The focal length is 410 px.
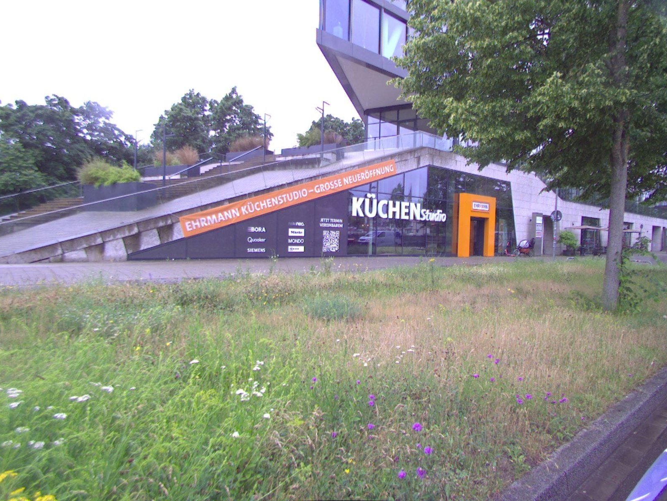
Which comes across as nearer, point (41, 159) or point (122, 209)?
point (122, 209)

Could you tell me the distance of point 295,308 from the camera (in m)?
6.46

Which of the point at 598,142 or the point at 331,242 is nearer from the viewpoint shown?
the point at 598,142

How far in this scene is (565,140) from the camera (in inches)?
364

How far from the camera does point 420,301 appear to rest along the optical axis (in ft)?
25.1

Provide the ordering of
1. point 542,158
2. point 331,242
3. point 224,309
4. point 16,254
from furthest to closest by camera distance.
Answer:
point 331,242, point 16,254, point 542,158, point 224,309

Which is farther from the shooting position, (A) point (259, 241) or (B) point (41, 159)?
(B) point (41, 159)

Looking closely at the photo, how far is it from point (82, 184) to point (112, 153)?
2713 cm

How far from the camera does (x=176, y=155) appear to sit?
983 inches

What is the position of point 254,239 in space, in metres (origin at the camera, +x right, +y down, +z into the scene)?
(-3.42, -0.48, 18.14)

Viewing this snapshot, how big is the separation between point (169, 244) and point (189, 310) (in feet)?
36.2

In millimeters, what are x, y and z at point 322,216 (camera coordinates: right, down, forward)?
(-537, -1611, 20174)

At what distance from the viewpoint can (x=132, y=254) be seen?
15.4 meters

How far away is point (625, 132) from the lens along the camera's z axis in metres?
7.20

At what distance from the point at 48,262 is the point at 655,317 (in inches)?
646

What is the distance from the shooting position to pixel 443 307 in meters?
7.39

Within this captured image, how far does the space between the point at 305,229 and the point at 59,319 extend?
1513cm

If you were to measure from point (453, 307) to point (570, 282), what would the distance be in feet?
19.6

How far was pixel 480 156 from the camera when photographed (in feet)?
32.7

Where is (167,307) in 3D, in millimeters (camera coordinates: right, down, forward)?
(-2007, 666, 5079)

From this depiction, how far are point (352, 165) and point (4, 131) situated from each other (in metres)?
32.3

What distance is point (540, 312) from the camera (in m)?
6.98

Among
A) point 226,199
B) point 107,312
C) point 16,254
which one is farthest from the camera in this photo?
point 226,199
